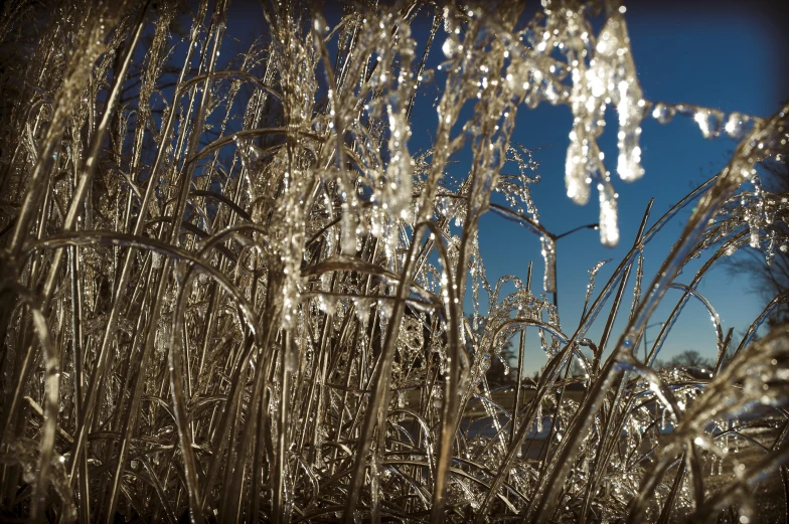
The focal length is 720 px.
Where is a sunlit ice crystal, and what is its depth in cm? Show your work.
Position in the image: (577, 171)
Edges: (575, 131), (579, 203)
Span in the image = sqrt((579 - 575)^2 + (203 - 131)^2) = 72 px
Real span ≈ 4.5 cm
Depth = focal length * real span / span in the image = 720 * 4.5 / 72 = 45.0 cm
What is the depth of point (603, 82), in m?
0.44
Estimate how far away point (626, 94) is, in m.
0.44
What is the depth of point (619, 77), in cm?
44.1
